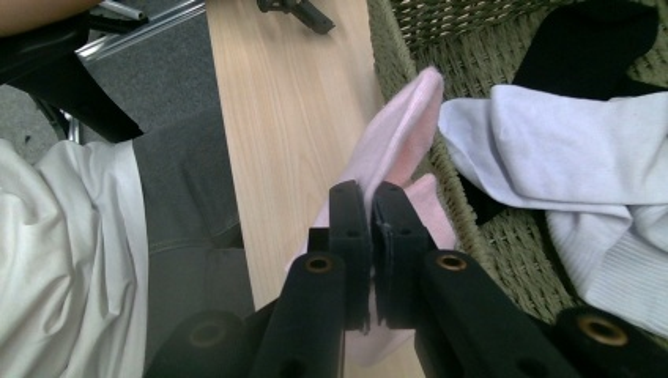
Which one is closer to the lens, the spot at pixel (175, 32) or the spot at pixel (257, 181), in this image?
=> spot at pixel (257, 181)
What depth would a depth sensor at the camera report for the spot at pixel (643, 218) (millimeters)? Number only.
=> 223
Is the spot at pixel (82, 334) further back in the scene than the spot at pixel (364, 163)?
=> Yep.
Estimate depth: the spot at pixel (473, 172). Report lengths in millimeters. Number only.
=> 253
